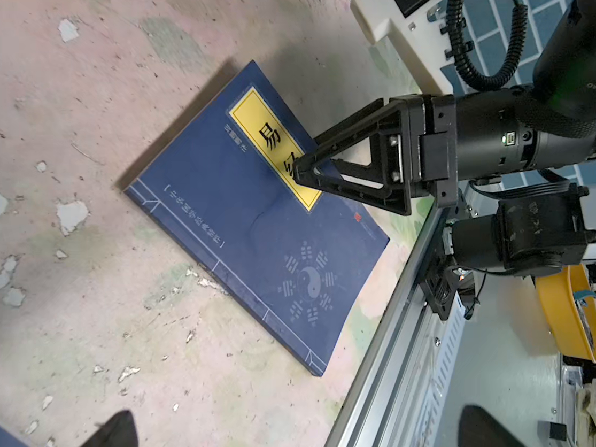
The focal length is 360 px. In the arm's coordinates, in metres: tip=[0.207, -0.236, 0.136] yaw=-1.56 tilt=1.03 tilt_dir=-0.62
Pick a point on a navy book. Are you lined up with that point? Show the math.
Navy book: at (290, 245)
Spot straight below the gripper: (112, 384)
Error right in the image ≈ 0.112 m
Error up in the image ≈ 0.081 m
Image right, in the arm's axes = (cos(yaw), sin(yaw)) = (cos(-1.56), sin(-1.56)) = (0.011, -1.000)
Image up, in the arm's axes = (-sin(yaw), cos(yaw)) = (1.000, 0.011)
Move = error right * image right + error up * image up = 0.112 * (0.011, -1.000) + 0.081 * (1.000, 0.011) = (0.082, -0.111) m
Target = tip + move = (0.207, -0.236) + (0.082, -0.111) = (0.289, -0.347) m
Length of the move = sqrt(0.082^2 + (-0.111)^2) = 0.138 m
Lined up (within 0.02 m)? 0.138 >= 0.02, so no
